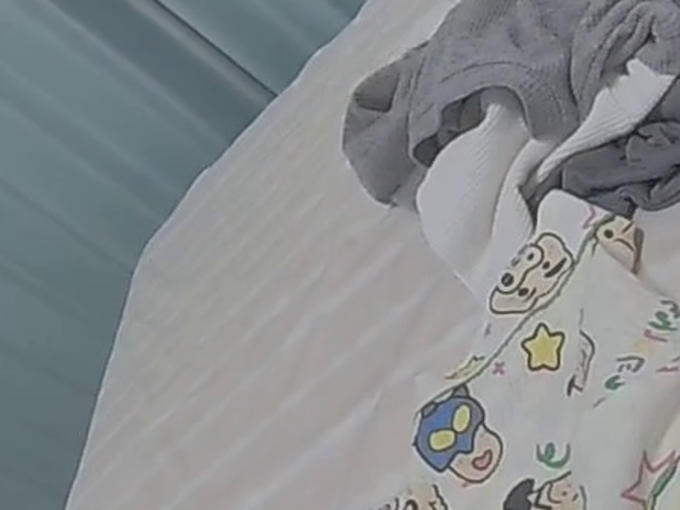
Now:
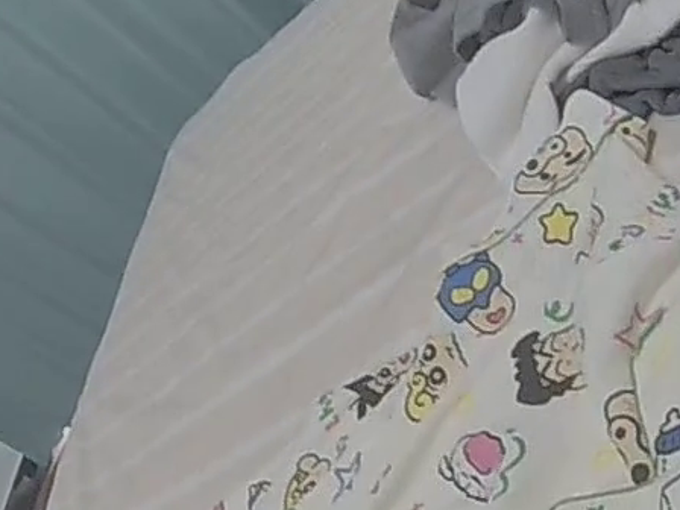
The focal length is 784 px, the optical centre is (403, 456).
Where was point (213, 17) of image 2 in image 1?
[173, 136]
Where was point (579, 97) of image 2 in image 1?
[552, 200]
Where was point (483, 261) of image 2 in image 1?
[463, 397]
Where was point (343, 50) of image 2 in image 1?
[300, 157]
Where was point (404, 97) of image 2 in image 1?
[365, 206]
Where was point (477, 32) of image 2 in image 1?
[434, 135]
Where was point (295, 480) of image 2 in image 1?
out of view
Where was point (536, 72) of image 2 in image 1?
[503, 173]
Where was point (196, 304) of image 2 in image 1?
[167, 439]
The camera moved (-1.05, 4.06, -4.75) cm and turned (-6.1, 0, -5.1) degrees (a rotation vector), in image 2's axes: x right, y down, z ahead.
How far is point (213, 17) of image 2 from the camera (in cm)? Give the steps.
In image 1: (173, 136)
Lens distortion: too large to triangulate
Depth by eye: about 144.1 cm
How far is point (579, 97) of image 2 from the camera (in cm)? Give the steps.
In image 1: (552, 200)
Lens distortion: too large to triangulate
Depth by eye: about 41.5 cm
